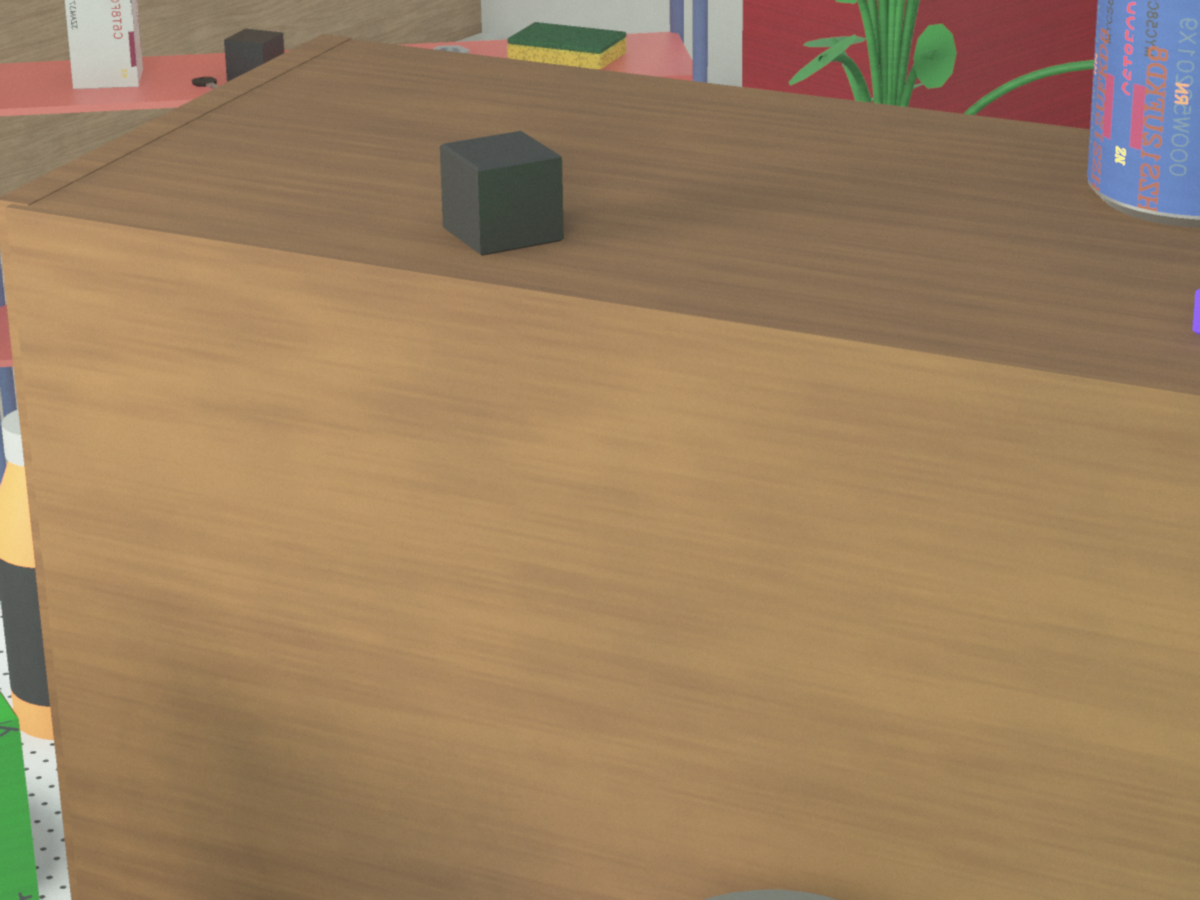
The distance between the lens and the block @ (502, 192) is 80.2 centimetres.
The actual distance between pixel (302, 270) and the block @ (502, 192) is close to 6.3 centimetres.
A straight line from pixel (638, 831) to pixel (641, 481) would be 11.5 centimetres long.
Along the camera's viewing axis, pixel (641, 481) is 79.1 centimetres out.
In this image, the depth of pixel (509, 253) is roughly 80.9 centimetres.
Seen from the camera, of pixel (301, 569) and pixel (212, 82) the further one is pixel (212, 82).
Pixel (165, 347) lies at a distance from pixel (301, 569) of about 7.9 centimetres.
